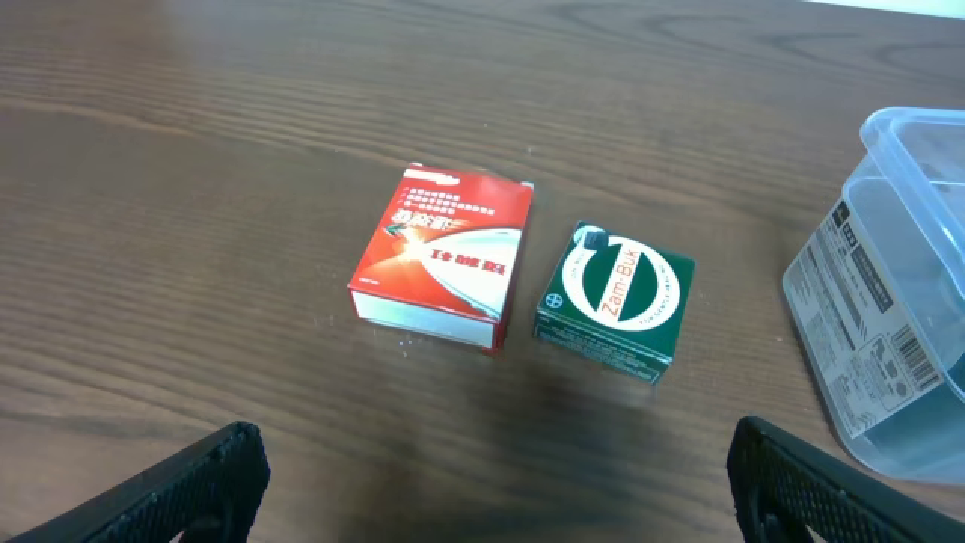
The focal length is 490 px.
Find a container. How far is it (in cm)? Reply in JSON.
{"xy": [872, 281], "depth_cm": 19.3}
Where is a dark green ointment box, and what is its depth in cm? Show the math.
Position in the image: (614, 296)
Edges: (554, 273), (681, 325)
Span in pixels = √((681 - 554)² + (325 - 273)²) = 137 px
True span ≈ 6.1 cm
Distance = focal length × true span / span in pixels = 490 × 6.1 / 137 = 21.8 cm
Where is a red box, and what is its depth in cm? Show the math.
Position in the image: (430, 284)
Edges: (374, 235), (514, 267)
Span in pixels = √((514 - 374)² + (267 - 235)²) = 144 px
True span ≈ 6.9 cm
Distance = focal length × true span / span in pixels = 490 × 6.9 / 144 = 23.5 cm
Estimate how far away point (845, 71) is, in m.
0.414
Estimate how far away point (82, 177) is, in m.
0.295
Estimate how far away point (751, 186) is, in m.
0.318
